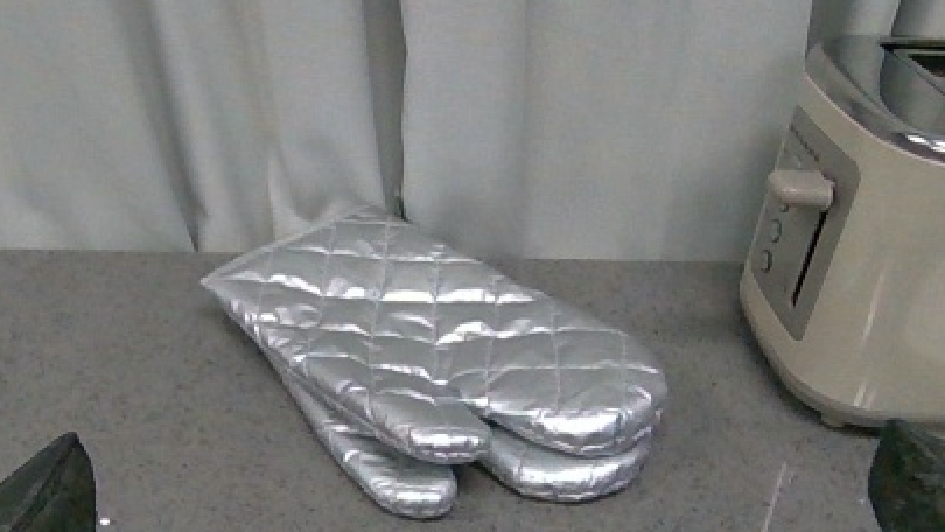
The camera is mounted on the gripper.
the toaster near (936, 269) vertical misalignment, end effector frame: down: 16 centimeters
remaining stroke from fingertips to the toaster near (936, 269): 32 centimeters
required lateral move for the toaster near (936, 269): right
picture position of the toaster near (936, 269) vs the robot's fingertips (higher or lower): higher
